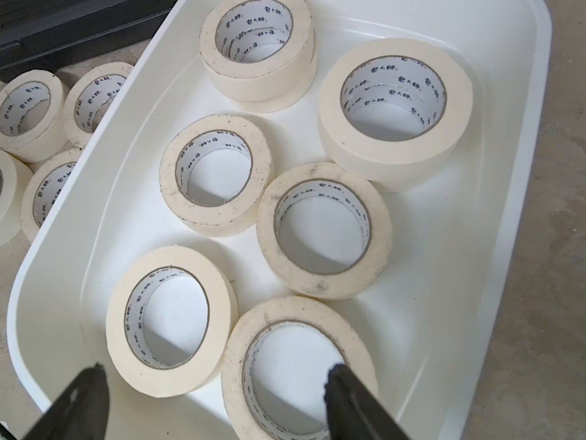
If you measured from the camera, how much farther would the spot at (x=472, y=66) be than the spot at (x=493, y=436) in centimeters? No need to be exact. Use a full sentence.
Compared with the spot at (x=493, y=436), the spot at (x=472, y=66) is farther from the lens by 8 centimetres.
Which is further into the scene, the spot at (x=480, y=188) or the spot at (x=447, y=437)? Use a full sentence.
In terms of distance to the camera, between the spot at (x=480, y=188) and the spot at (x=447, y=437) the larger belongs to the spot at (x=480, y=188).
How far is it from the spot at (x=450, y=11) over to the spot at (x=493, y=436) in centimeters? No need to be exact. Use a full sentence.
The real-world distance between the spot at (x=450, y=11) and the spot at (x=493, y=436) is approximately 34 centimetres.
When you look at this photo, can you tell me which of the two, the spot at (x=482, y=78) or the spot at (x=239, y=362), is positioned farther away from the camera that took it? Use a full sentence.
In terms of distance to the camera, between the spot at (x=482, y=78) and the spot at (x=239, y=362) the larger belongs to the spot at (x=482, y=78).
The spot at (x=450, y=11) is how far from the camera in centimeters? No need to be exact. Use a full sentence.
The z-distance from the camera to the spot at (x=450, y=11) is 37 centimetres.
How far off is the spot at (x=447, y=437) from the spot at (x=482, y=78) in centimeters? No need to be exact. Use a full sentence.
Going straight from the spot at (x=482, y=78) to the spot at (x=447, y=437) covers 30 centimetres.
